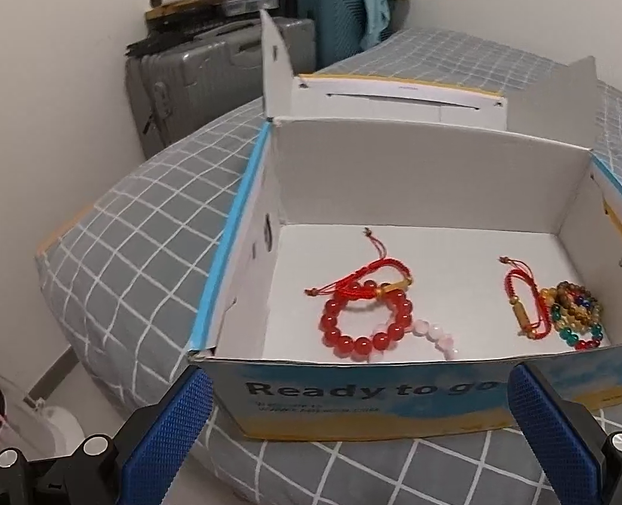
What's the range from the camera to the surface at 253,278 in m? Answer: 0.251 m
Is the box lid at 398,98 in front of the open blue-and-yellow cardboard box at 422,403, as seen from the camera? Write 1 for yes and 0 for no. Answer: 0
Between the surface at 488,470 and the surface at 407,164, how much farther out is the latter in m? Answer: 0.132 m
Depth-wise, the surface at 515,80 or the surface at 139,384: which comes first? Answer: the surface at 139,384
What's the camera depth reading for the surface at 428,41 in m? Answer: 0.994 m
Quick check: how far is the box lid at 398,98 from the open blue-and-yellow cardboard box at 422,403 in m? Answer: 0.459 m
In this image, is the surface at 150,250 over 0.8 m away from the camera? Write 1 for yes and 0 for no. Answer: 0
